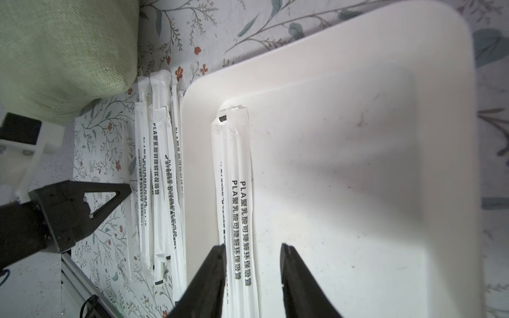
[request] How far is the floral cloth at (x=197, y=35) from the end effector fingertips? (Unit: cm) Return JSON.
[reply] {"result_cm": 23.5}
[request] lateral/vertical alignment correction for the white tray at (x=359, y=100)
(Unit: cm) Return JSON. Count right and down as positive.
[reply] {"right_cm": 7.7, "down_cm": -6.4}
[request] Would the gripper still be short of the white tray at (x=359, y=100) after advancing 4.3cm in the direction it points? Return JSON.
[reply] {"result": true}
